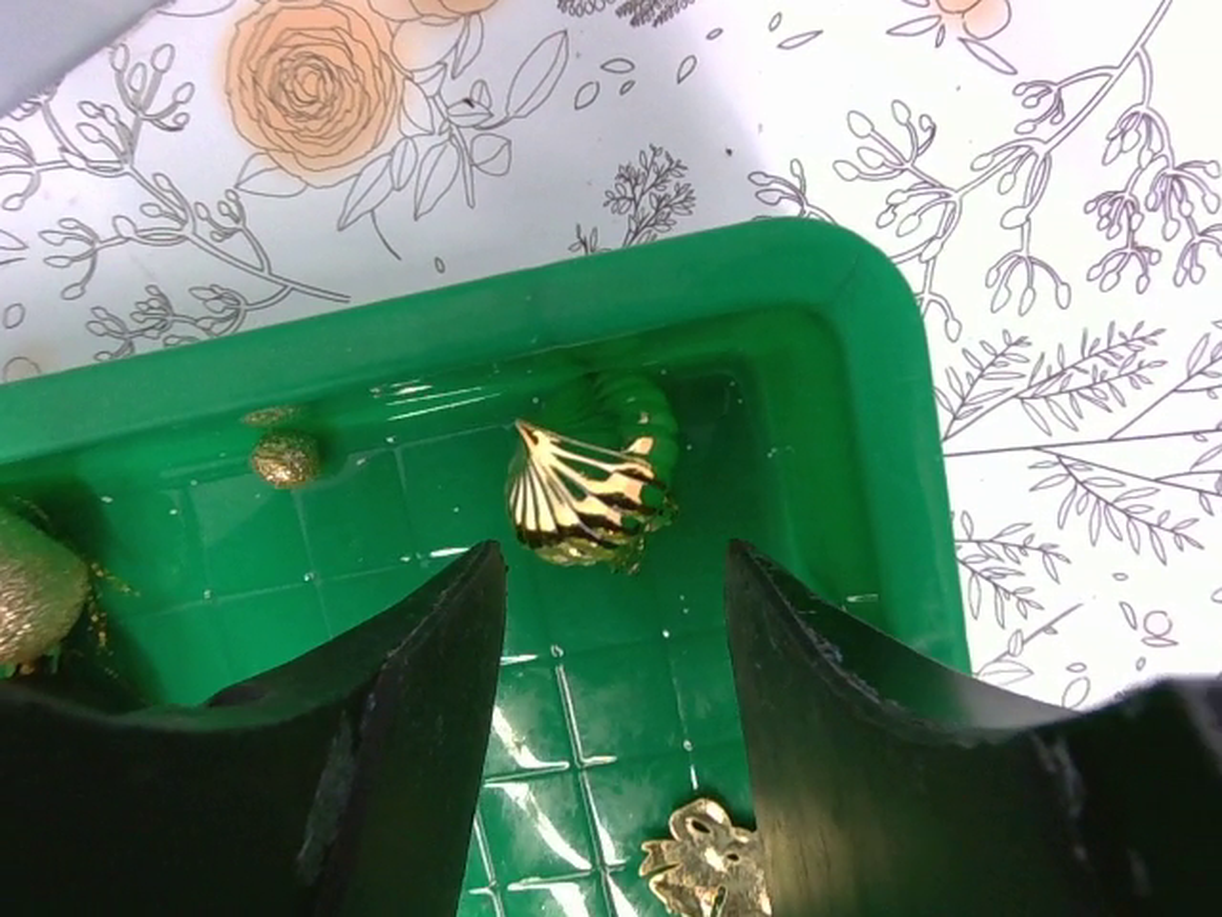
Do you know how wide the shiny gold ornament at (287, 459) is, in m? 0.014 metres
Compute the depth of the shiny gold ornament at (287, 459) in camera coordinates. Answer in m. 0.162 metres
